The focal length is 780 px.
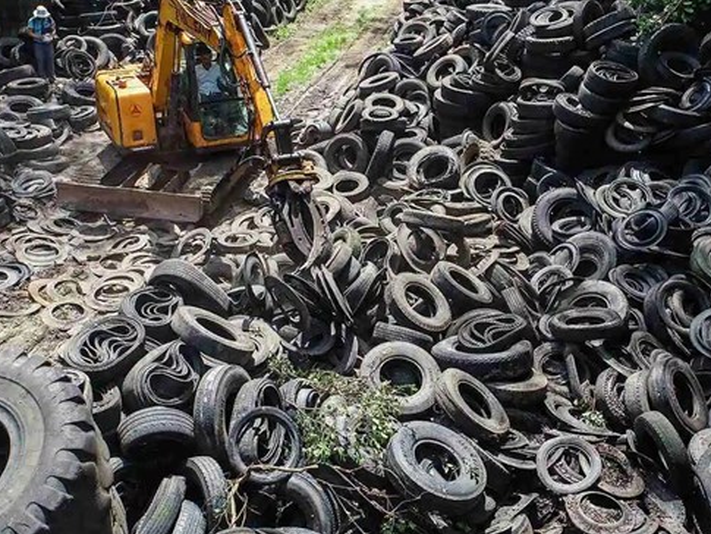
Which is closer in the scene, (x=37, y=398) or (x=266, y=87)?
(x=37, y=398)

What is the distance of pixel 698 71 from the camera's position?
9119 mm

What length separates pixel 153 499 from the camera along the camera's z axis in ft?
17.0

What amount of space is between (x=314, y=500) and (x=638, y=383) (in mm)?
2822

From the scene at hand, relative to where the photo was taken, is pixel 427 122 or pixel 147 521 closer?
pixel 147 521

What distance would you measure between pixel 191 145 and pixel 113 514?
22.8 ft

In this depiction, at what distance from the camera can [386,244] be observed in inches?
319

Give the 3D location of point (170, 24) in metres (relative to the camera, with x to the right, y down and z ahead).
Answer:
(-2.31, -3.04, 9.69)

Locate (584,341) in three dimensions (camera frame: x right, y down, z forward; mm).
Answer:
(2040, 656, 6928)

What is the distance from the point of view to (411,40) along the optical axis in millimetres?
13653

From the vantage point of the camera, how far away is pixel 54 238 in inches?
383

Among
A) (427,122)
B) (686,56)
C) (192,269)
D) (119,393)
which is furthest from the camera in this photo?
(427,122)

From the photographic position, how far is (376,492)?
5456mm

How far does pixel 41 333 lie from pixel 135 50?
7913 mm

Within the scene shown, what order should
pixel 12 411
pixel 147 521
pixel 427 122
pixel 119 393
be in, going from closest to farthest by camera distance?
1. pixel 12 411
2. pixel 147 521
3. pixel 119 393
4. pixel 427 122

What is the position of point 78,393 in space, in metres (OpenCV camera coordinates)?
(-1.43, 0.65, 4.13)

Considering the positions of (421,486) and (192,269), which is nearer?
(421,486)

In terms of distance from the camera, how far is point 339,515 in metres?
5.37

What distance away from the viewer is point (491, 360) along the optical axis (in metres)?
6.45

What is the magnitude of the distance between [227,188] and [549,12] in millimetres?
5233

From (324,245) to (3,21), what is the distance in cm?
1115

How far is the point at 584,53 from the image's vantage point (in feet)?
34.5

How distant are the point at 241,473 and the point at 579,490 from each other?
2442 mm
